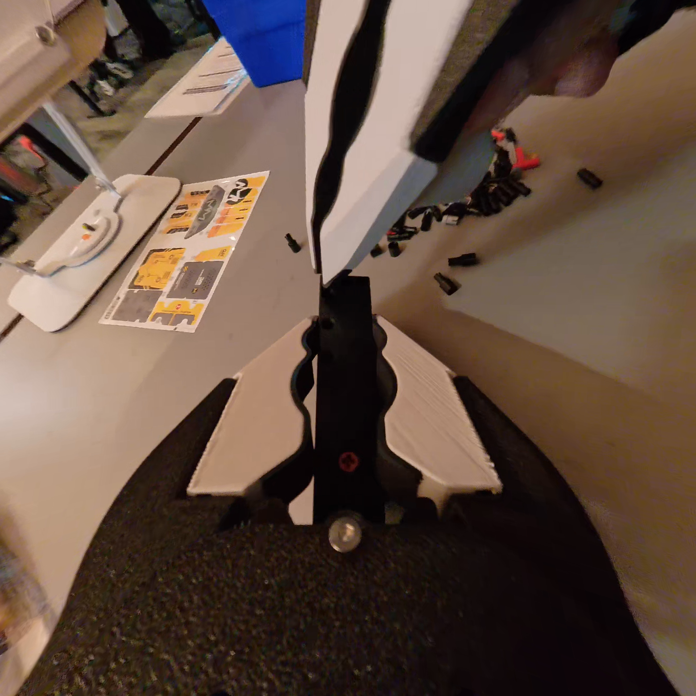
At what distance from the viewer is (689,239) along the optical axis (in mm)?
152

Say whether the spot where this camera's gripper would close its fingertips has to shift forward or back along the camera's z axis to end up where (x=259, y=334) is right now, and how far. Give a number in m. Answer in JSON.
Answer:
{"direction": "forward", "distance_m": 0.066}

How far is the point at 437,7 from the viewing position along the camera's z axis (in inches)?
2.51

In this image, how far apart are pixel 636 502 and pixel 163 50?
5.25 metres

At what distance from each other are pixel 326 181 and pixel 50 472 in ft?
0.96

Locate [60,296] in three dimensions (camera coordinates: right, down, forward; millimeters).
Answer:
(-322, -57, 327)

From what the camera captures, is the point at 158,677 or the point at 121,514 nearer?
the point at 158,677

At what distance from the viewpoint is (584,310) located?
0.506 feet

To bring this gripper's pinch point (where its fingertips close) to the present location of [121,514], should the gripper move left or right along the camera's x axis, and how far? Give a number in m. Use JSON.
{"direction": "left", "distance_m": 0.045}

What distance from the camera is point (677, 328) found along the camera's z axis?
0.14 meters

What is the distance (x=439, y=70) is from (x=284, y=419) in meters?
0.09

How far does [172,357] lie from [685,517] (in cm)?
30.4

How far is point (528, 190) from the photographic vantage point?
0.19 meters

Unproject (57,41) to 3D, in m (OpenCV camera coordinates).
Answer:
(-0.224, -0.237, 0.225)

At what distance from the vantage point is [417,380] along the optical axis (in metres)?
0.09

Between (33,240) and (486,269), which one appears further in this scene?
(33,240)

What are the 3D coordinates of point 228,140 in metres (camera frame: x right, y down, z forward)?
(-0.152, -0.263, 0.370)

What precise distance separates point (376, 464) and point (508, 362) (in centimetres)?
9.7

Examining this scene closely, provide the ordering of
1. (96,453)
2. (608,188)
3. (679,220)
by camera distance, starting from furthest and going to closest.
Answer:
(96,453) > (608,188) > (679,220)

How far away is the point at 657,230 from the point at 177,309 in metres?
0.34

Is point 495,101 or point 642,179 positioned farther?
point 642,179

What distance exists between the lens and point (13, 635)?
16.8 cm

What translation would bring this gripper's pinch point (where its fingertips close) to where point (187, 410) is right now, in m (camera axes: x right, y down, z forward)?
(-0.114, 0.059, 0.055)

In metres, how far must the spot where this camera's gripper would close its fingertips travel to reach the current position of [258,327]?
0.10

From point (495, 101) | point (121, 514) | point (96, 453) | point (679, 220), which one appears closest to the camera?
point (121, 514)

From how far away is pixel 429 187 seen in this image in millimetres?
105

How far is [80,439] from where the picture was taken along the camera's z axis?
229 mm
